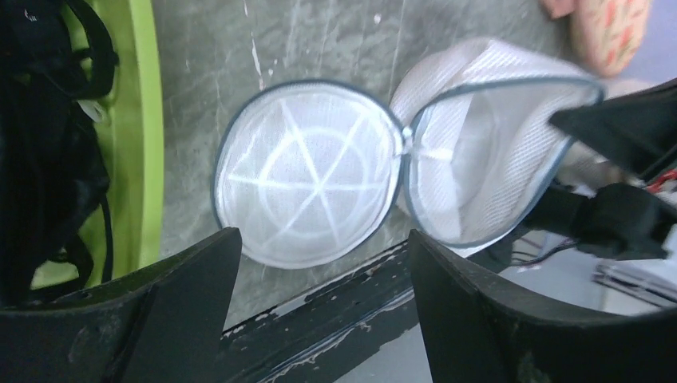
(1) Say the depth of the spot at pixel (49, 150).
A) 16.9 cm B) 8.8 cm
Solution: A)
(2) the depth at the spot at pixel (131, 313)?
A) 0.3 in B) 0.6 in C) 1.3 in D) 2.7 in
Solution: D)
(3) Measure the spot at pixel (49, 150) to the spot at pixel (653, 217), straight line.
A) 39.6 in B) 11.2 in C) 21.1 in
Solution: C)
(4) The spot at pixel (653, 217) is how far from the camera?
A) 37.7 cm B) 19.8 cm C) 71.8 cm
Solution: A)
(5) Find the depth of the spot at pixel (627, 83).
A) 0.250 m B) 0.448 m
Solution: B)
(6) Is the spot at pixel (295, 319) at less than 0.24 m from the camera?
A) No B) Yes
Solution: A)
